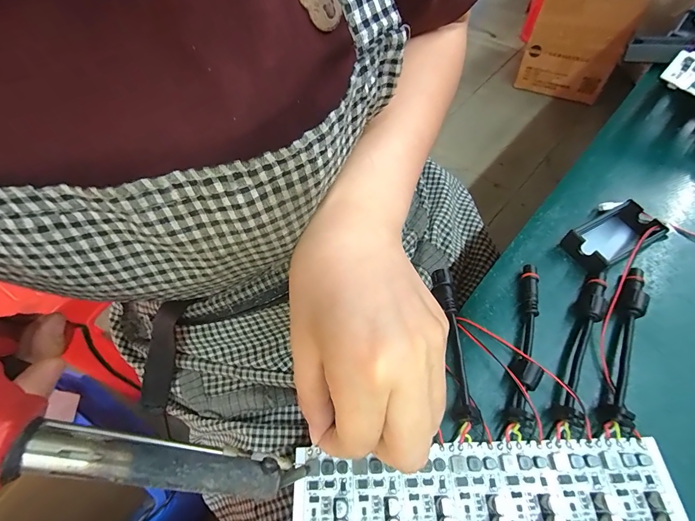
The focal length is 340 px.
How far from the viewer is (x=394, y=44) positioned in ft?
0.46

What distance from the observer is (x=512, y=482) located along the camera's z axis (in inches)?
6.35

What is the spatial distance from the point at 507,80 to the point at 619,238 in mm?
1478

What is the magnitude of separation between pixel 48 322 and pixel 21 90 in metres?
0.11

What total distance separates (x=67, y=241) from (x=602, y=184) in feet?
1.07

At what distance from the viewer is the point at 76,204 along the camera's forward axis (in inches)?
5.04

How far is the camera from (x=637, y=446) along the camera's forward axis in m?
0.17

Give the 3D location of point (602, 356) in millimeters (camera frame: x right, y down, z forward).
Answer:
(143, 54, 190)

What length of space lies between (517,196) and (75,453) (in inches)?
48.16

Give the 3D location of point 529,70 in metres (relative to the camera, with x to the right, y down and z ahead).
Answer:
(0.706, -0.738, 1.324)

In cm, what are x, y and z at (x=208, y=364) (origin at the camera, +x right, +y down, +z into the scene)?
(-12.5, 9.4, 30.6)

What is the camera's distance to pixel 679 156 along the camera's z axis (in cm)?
26.6

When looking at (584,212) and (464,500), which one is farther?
(584,212)

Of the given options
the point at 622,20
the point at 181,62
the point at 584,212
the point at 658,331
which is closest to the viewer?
the point at 181,62

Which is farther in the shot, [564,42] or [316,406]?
[564,42]

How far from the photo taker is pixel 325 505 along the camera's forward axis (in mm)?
162

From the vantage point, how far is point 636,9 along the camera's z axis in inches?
40.39

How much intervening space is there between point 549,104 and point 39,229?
5.314ft

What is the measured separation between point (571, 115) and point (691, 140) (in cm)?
124.5

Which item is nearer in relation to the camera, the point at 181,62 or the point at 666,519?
the point at 181,62

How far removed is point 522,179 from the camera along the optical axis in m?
1.17

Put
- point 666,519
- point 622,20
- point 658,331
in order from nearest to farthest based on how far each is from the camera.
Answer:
point 666,519
point 658,331
point 622,20

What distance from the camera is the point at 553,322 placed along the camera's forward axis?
20.4cm
